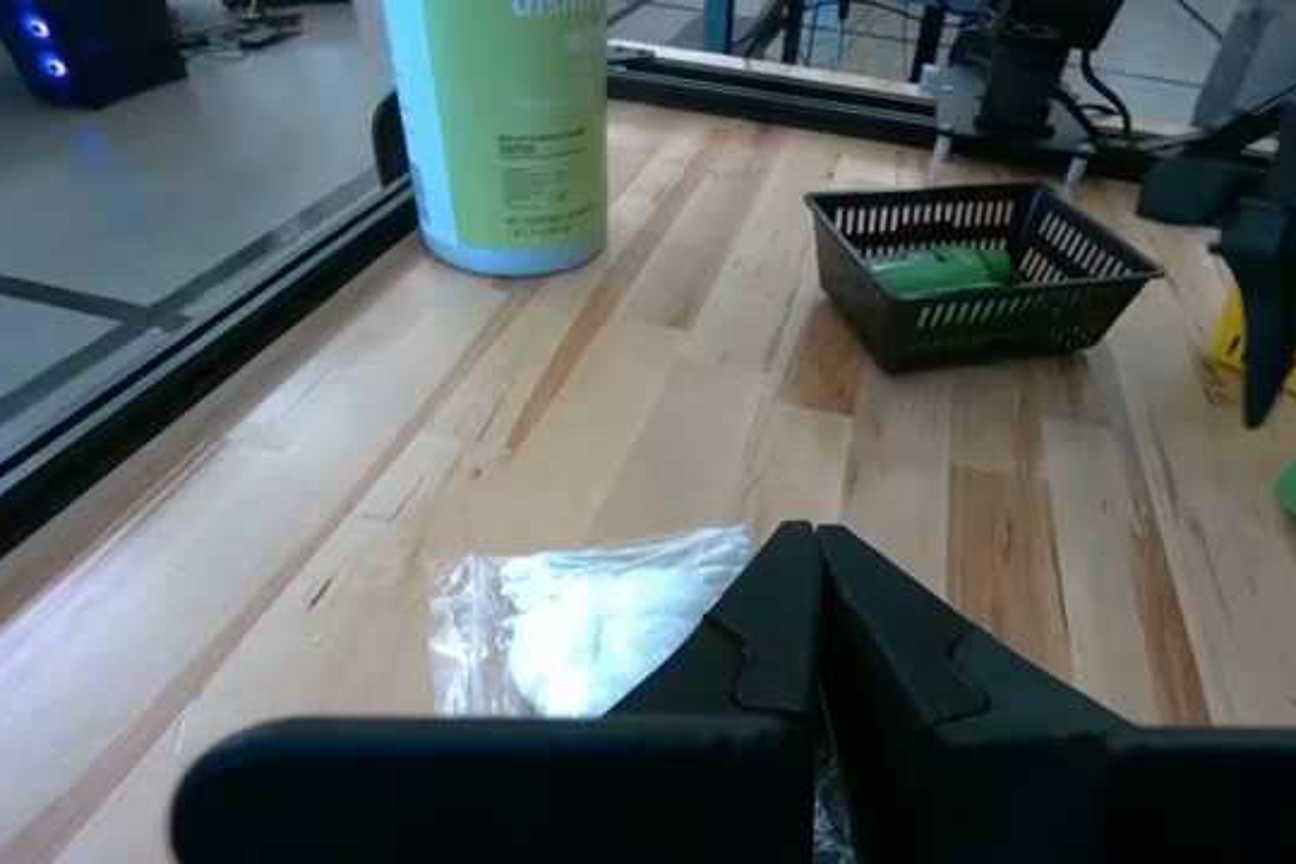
Input: What does the black basket measure lengthwise?
Output: 17.0 cm
